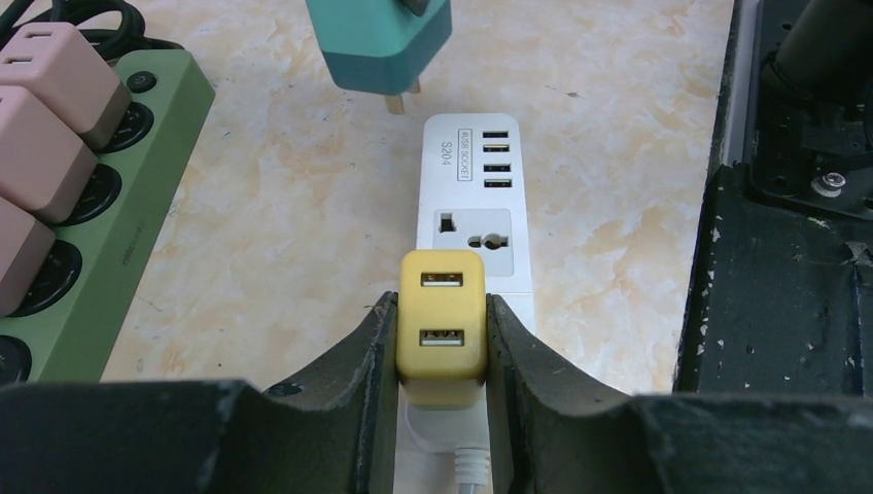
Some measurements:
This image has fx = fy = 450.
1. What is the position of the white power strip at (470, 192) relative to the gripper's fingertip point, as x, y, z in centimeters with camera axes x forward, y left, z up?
(5.5, -1.2, 4.4)
